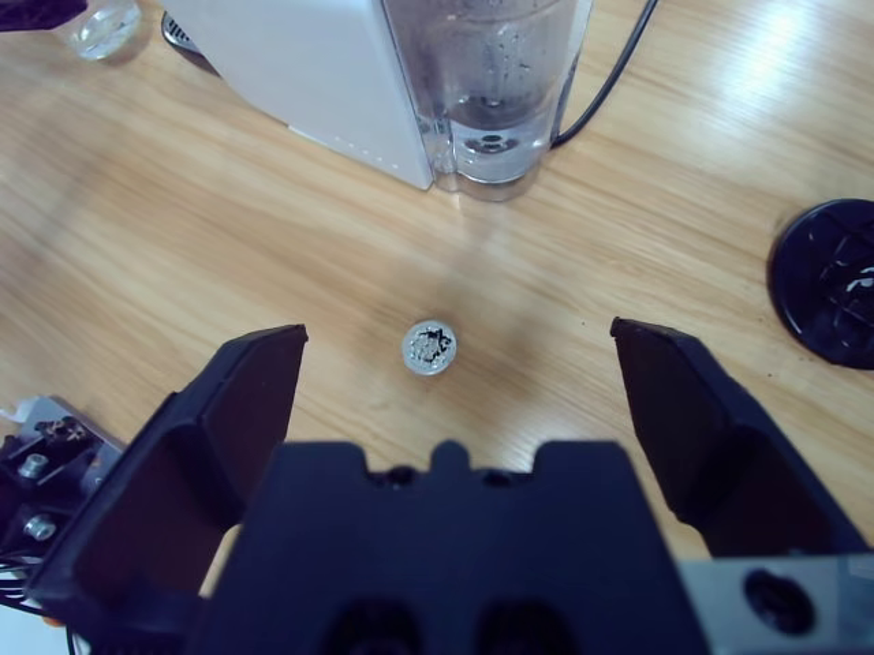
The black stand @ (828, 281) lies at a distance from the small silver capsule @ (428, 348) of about 9.9 in.
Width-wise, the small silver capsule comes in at 1.4 in.
